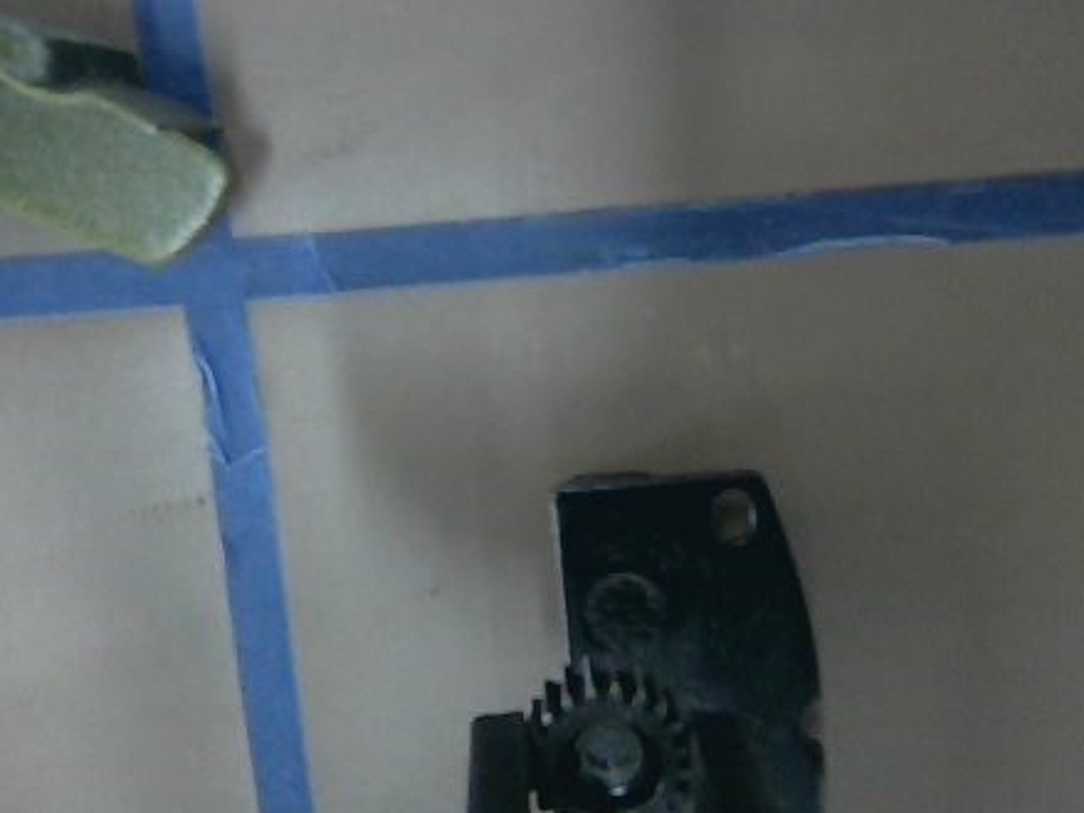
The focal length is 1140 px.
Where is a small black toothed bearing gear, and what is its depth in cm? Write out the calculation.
Position in the image: (611, 735)
Endpoints: (536, 751), (688, 734)
Size in pixels = √((688 − 536)² + (751 − 734)²) = 153 px
Actual size ≈ 2.0 cm
Depth = focal length × actual size ÷ size in pixels = 1140 × 2.0 ÷ 153 = 14.9 cm
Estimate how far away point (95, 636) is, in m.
0.20
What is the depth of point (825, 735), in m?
0.20
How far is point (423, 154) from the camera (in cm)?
18.3
